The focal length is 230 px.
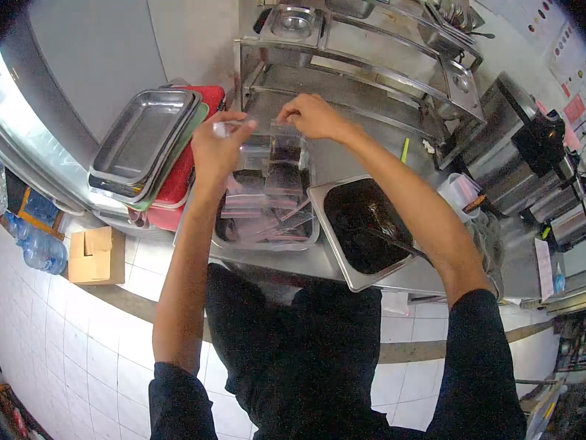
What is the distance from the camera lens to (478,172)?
49.8cm

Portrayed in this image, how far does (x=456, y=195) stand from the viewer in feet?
1.49

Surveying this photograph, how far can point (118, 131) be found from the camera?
38.3cm

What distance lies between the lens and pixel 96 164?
0.35 meters

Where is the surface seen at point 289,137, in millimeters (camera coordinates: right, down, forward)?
(-7, -163, 427)

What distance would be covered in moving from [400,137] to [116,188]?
2.523 feet

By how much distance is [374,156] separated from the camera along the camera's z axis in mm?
281

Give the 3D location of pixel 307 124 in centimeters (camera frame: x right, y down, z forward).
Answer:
(2.2, -14.4, 31.9)

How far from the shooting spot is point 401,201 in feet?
0.90

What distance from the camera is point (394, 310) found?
94.6cm

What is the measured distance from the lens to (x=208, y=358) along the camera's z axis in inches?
39.22

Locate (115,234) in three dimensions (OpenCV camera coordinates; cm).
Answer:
(-107.7, 7.9, 105.5)

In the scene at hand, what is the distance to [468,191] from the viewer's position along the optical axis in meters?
0.44
